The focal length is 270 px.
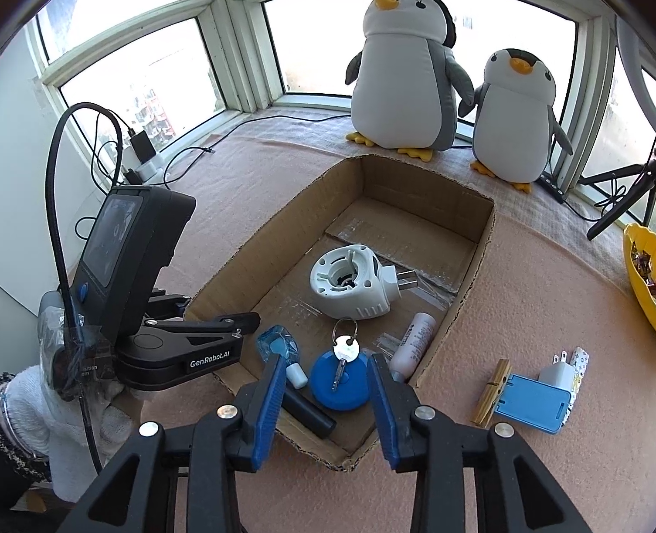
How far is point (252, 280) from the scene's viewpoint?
24.3cm

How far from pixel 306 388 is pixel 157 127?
0.639 m

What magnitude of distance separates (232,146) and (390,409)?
565 mm

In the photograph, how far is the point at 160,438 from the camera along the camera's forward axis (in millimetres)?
56

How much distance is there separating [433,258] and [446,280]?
28 millimetres

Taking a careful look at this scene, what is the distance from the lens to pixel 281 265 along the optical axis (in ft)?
0.877

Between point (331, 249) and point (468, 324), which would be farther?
point (331, 249)

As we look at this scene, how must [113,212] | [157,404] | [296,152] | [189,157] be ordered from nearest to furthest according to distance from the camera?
[113,212] → [157,404] → [296,152] → [189,157]

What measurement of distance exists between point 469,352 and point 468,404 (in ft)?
0.154

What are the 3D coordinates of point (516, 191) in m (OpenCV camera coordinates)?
(0.286, -0.122, 0.327)

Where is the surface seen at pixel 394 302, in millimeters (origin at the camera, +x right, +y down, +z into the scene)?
(61, 32, 238)

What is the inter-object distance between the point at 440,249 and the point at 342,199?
0.403 feet

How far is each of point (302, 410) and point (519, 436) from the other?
0.512 feet

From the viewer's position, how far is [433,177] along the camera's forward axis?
25.4 centimetres

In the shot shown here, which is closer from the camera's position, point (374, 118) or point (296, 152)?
point (374, 118)

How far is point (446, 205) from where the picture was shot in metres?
0.264

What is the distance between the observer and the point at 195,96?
52.0cm

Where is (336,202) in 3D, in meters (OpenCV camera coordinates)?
(0.010, -0.073, 0.302)

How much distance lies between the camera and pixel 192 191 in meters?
0.417

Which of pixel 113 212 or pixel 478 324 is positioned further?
pixel 478 324

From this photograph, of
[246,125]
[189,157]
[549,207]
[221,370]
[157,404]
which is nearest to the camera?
[221,370]

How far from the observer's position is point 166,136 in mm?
509

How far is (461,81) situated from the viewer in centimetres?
28.6
